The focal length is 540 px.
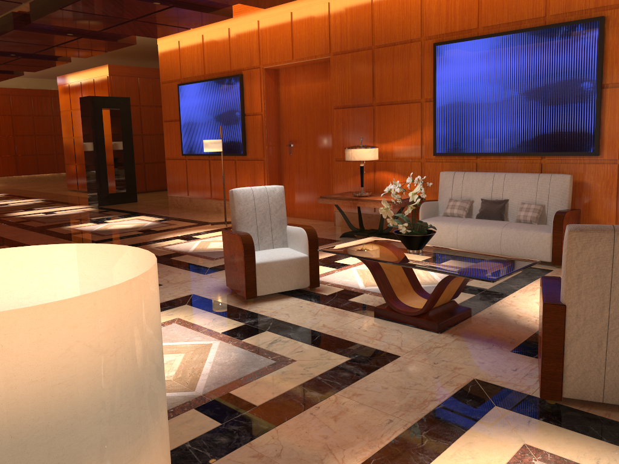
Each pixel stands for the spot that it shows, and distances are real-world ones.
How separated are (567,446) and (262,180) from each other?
7.61 meters

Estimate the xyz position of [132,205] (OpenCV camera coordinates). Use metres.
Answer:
(-4.05, -0.11, 12.27)

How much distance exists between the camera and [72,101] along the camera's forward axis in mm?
15850

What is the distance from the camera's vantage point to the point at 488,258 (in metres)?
3.96

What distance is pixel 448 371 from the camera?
3.21 meters

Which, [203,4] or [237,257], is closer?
[237,257]

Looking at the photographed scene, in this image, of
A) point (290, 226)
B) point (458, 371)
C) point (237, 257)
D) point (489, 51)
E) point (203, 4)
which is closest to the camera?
point (458, 371)

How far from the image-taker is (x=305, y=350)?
3.60 metres

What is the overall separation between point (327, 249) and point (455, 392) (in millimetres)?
1755

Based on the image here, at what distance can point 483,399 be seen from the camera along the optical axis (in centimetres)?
287

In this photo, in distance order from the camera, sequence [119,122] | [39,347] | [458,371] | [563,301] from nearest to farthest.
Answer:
[39,347] → [563,301] → [458,371] → [119,122]

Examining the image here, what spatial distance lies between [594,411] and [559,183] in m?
3.65

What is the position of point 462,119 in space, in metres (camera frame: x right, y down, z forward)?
(1.94, -1.15, 6.78)

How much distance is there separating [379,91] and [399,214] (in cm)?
371

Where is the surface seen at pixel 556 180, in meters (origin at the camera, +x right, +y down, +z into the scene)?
(2.71, -0.33, 5.88)

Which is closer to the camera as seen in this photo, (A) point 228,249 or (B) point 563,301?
(B) point 563,301

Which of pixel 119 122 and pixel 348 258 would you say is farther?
pixel 119 122

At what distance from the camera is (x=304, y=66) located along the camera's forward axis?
9.06m

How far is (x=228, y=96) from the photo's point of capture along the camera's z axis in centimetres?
985

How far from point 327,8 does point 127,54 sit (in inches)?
417

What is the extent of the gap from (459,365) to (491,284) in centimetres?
192

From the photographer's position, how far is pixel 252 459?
239 centimetres

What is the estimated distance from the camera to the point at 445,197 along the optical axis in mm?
6795
